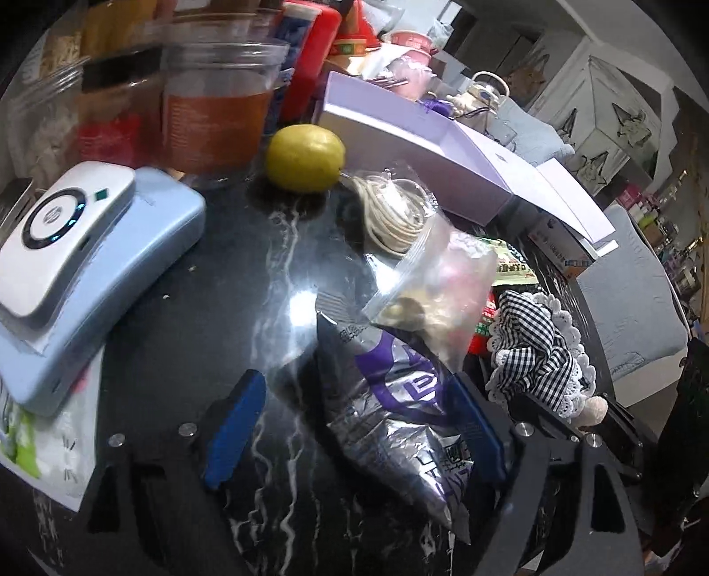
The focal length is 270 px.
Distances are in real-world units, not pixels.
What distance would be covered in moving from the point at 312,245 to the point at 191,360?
106mm

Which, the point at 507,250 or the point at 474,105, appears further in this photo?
the point at 474,105

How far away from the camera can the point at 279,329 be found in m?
0.139

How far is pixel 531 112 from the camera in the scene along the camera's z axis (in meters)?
1.325

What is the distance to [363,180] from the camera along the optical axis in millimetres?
192

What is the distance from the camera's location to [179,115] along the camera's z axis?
0.379ft

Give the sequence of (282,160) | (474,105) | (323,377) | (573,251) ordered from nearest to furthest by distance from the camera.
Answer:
(323,377) → (282,160) → (573,251) → (474,105)

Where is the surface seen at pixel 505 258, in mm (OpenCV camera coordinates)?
(136, -37, 213)

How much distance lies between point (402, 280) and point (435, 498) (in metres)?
0.118

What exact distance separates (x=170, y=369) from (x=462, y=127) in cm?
48.8

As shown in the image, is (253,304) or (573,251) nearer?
(253,304)

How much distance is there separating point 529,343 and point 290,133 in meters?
0.207

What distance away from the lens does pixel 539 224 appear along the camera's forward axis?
1.109ft

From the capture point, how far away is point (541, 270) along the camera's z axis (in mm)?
318

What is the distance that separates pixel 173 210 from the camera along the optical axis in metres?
0.118

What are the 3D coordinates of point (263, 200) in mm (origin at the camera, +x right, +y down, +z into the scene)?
(-65, -72, 183)

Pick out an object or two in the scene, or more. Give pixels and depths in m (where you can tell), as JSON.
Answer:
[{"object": "light blue case", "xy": [146, 248], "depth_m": 0.101}, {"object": "doll", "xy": [536, 350], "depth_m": 0.133}, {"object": "clear zip bag", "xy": [439, 288]}, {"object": "silver-and-purple packet", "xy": [399, 417], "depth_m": 0.103}]

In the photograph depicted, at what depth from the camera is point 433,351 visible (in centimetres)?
15.5
